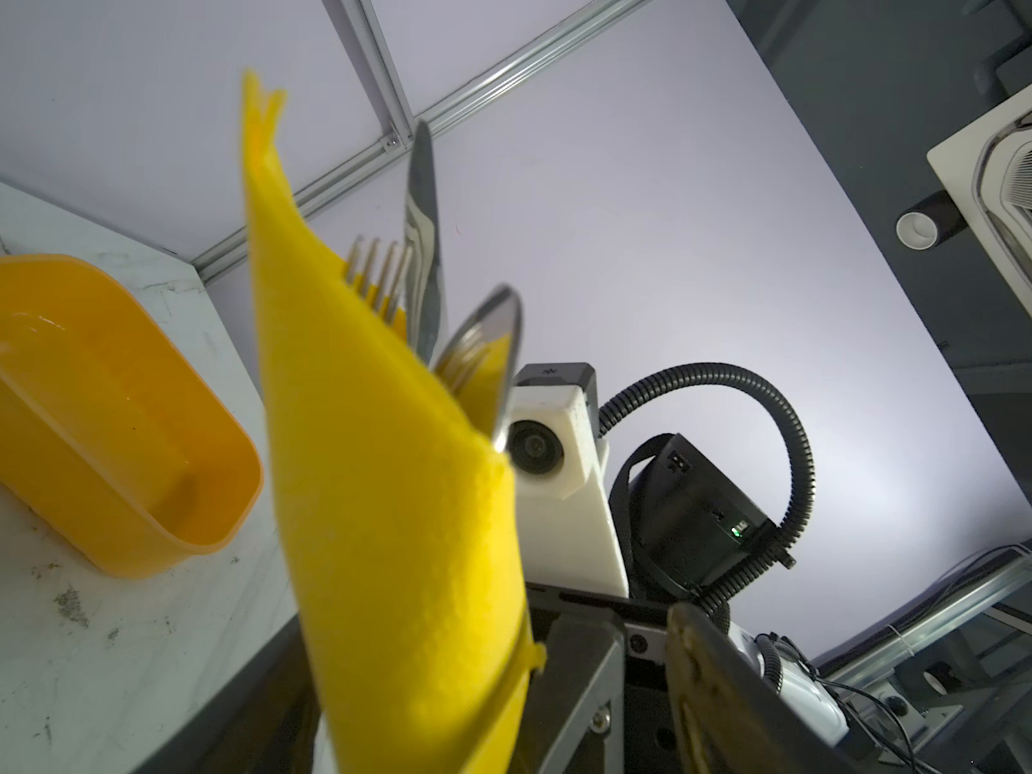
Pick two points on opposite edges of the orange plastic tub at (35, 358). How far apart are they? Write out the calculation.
Actual span ~ 16.7 cm
Opposite edges: (11, 490), (157, 325)
Span in pixels = sqrt((157 - 11)**2 + (490 - 325)**2) = 220 px
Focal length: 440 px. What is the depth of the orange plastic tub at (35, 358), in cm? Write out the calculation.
Distance = focal length * actual span / span in pixels = 440 * 16.7 / 220 = 33.4 cm
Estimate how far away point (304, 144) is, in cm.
63.5
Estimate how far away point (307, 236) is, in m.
0.063
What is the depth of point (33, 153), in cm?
44.1
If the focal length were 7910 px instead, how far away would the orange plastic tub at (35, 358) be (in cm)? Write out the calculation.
Distance = focal length * actual span / span in pixels = 7910 * 16.7 / 220 = 600.4 cm
